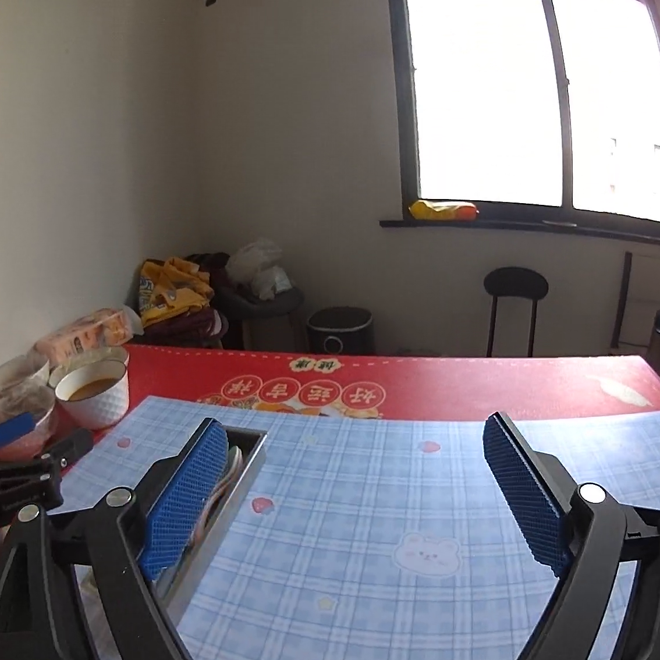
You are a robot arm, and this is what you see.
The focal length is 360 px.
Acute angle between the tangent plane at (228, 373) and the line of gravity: 87°
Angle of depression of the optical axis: 22°
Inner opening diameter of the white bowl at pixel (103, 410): 0.14 metres
